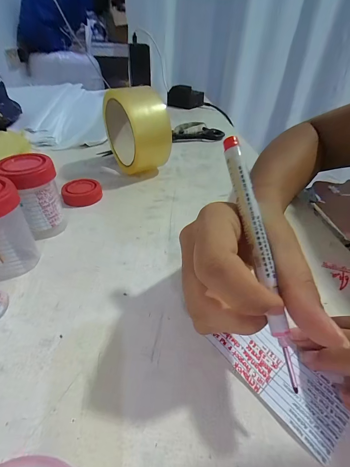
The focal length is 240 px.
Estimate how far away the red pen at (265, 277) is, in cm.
12.2
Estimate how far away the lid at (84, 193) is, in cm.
27.8
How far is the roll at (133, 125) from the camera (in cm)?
32.5
